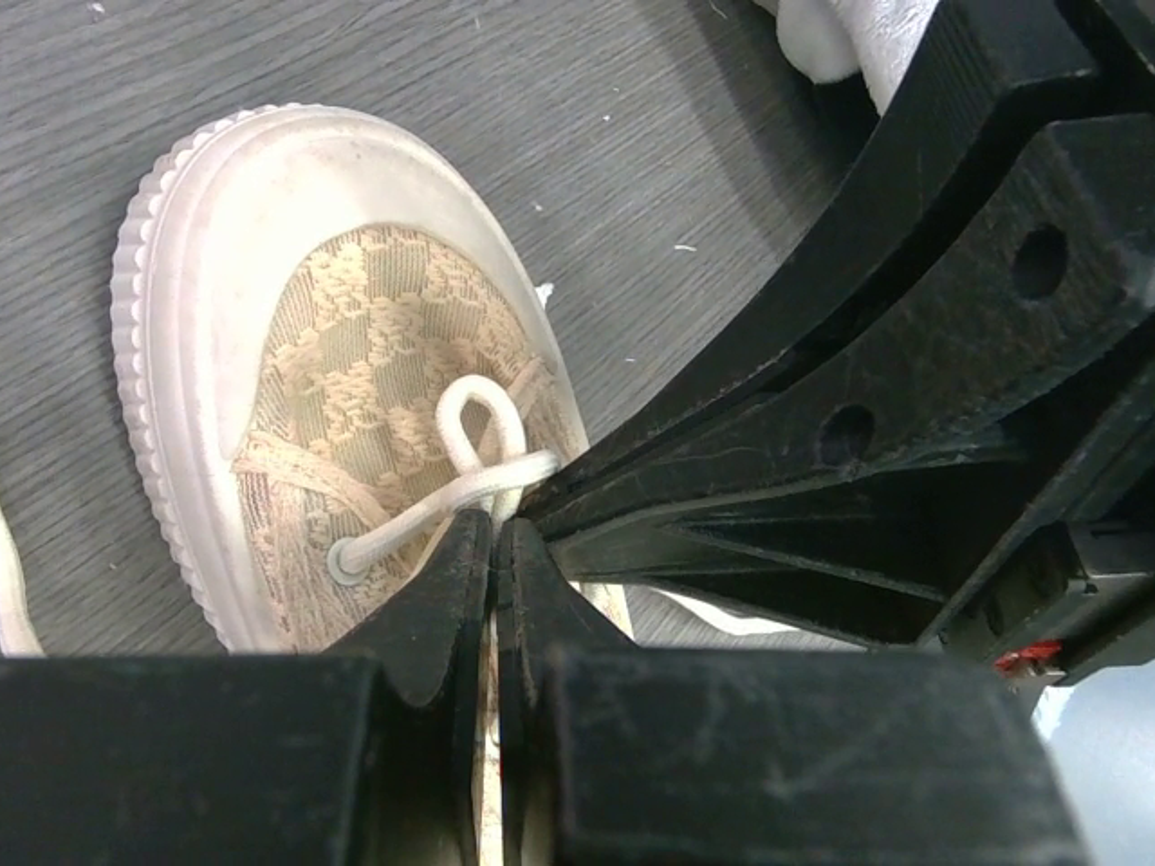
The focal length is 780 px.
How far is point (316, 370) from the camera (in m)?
0.153
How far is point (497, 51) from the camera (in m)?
0.230
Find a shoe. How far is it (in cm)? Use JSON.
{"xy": [325, 307], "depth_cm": 14.8}
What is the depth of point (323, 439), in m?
0.160
